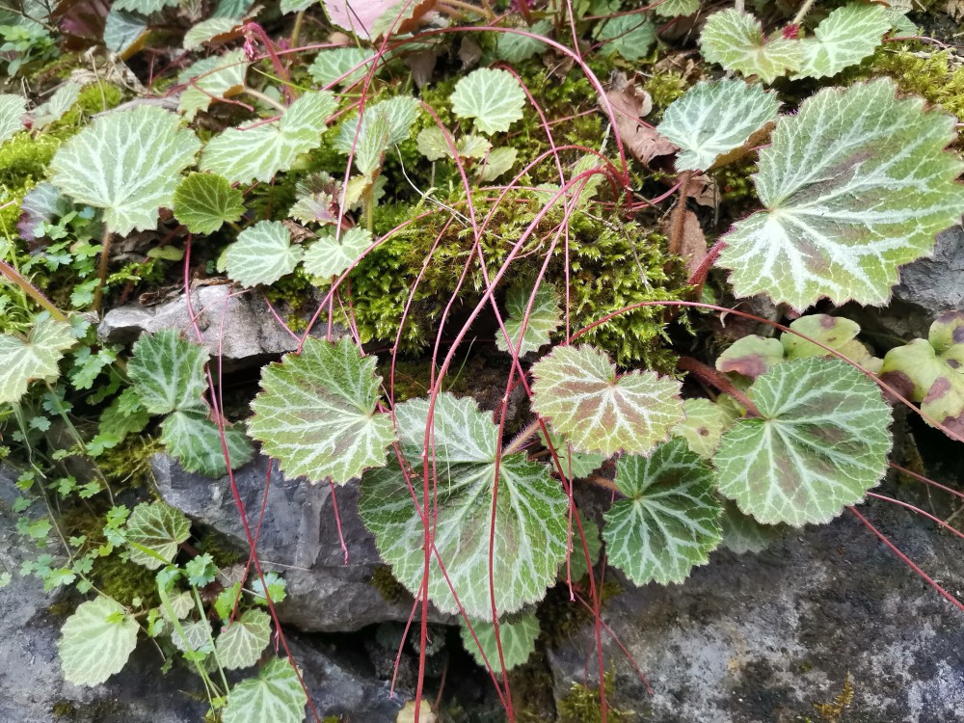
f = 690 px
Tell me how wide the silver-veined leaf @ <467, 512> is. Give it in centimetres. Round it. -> approximately 8 cm
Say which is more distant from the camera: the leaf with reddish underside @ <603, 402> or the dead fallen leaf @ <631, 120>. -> the dead fallen leaf
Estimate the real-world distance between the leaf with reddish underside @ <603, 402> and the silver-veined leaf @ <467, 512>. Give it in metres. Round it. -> approximately 0.06 m
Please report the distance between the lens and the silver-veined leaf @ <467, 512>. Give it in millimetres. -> approximately 228 mm
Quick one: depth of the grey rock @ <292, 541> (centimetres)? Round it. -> approximately 26 cm
